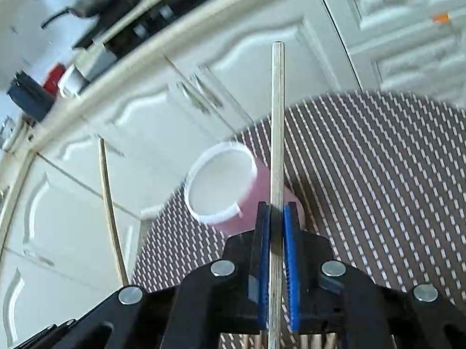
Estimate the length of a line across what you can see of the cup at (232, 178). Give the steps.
Actual size ~ 7.6 cm
Edges: (208, 224), (249, 149)
Apparent size = sqrt((249 - 208)**2 + (224 - 149)**2) = 85 px
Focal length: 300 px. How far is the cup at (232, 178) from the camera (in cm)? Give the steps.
Distance from the camera = focal length * actual size / apparent size = 300 * 7.6 / 85 = 26.8 cm
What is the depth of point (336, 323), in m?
0.063
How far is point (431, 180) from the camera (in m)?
0.270
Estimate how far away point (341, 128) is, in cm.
36.5
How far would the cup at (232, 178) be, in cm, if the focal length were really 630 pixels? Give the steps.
Distance from the camera = focal length * actual size / apparent size = 630 * 7.6 / 85 = 56.3 cm
